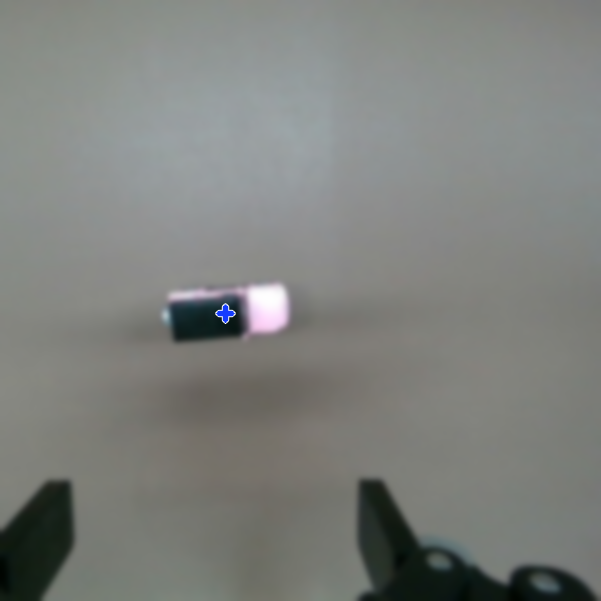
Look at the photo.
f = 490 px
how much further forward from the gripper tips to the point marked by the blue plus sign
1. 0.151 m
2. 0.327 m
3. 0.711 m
2
